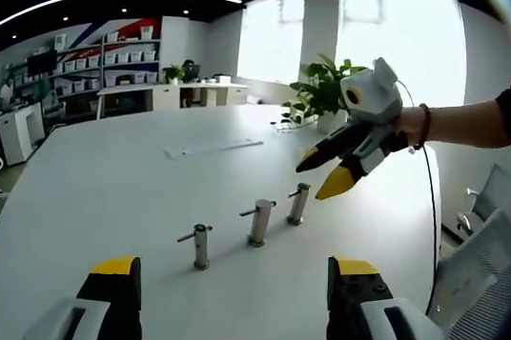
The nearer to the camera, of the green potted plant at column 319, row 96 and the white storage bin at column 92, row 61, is the green potted plant.
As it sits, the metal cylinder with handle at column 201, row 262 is six centimetres tall.
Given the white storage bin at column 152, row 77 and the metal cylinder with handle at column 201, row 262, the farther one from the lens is the white storage bin.
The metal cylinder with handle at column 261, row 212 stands seven centimetres high.
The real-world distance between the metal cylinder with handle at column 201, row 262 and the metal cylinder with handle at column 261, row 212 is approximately nine centimetres.
